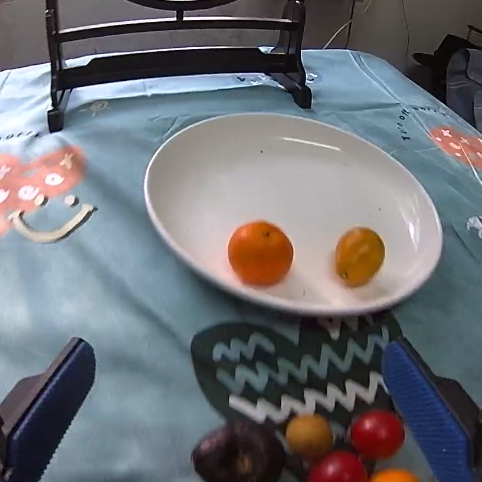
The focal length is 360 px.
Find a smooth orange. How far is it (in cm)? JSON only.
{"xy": [258, 248], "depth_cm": 23.4}
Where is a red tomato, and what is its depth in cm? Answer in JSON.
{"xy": [376, 434], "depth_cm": 16.6}
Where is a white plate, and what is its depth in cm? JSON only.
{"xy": [304, 176], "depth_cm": 35.8}
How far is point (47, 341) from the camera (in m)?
0.207
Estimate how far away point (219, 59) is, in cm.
47.4
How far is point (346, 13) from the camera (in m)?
1.016
